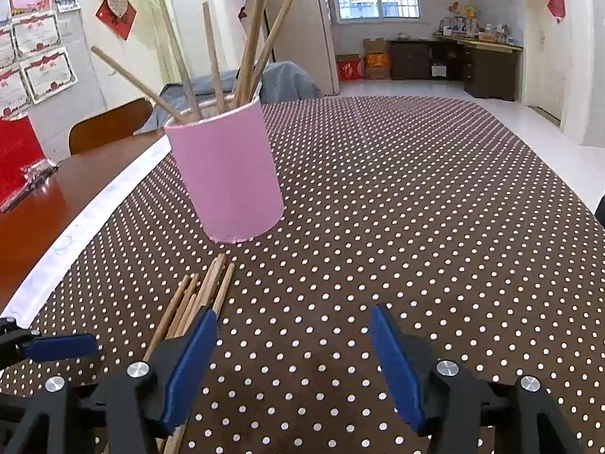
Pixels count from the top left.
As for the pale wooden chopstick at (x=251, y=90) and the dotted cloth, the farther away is the dotted cloth.
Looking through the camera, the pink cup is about 212 millimeters away.
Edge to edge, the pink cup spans 73 millimeters.
